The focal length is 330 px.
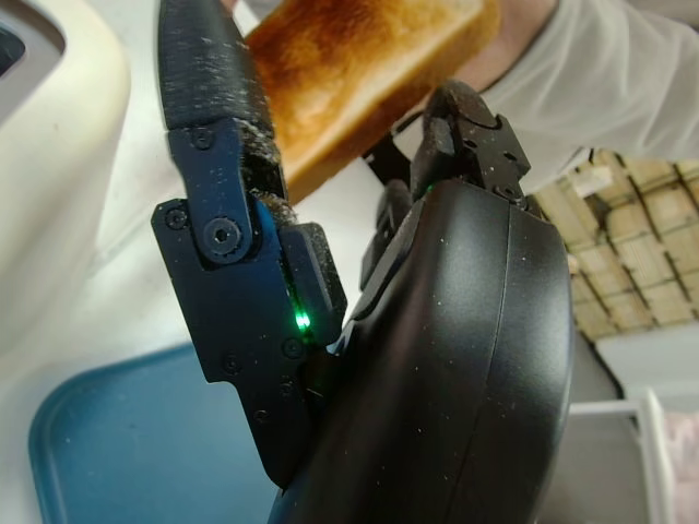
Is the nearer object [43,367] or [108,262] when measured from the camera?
[43,367]

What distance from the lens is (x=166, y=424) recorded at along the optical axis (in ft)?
0.71

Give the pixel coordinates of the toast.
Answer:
(362, 67)

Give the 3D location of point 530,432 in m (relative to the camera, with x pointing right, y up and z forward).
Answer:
(0.032, -0.029, 0.054)

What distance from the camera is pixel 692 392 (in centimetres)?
298.8

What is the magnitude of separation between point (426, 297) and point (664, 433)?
173.4 cm

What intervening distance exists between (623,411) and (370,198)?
157.3 centimetres

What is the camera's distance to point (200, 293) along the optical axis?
0.07m

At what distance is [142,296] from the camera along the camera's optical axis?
238 millimetres

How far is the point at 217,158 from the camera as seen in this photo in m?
0.06

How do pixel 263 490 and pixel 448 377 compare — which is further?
pixel 263 490

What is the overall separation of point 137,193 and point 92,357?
0.418 feet

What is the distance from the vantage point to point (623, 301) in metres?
3.12

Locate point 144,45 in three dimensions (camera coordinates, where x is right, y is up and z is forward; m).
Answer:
(-0.187, 0.205, 0.314)

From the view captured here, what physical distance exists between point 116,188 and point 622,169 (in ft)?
12.52

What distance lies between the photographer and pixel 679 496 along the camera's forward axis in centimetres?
97.3

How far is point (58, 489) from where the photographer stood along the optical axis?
0.17m
